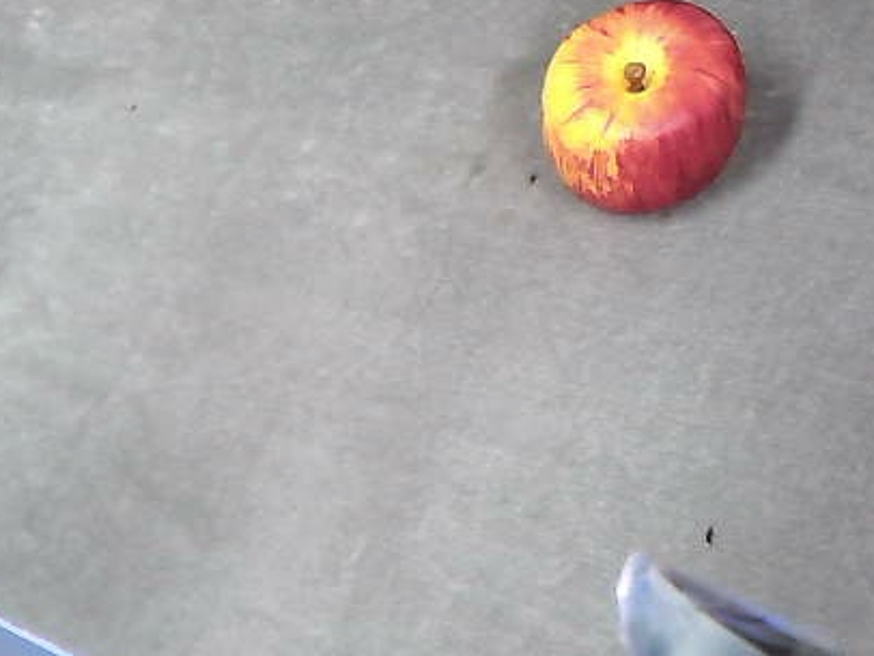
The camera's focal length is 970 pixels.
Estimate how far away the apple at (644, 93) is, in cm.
34.2
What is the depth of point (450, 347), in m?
0.388
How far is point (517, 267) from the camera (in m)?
0.393
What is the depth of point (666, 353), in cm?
35.9
